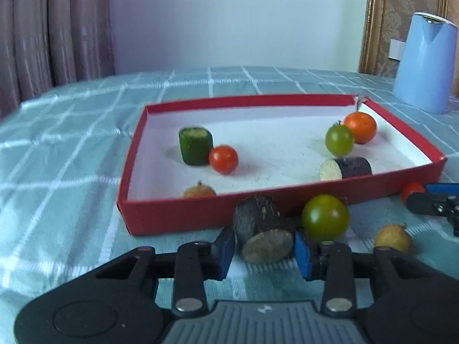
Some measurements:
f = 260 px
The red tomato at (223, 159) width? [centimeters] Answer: about 2.6 centimeters
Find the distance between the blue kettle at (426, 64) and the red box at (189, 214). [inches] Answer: about 22.8 inches
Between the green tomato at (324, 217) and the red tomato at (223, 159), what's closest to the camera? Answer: the green tomato
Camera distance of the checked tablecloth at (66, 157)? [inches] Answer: about 9.4 inches
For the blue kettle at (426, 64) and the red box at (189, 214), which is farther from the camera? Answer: the blue kettle
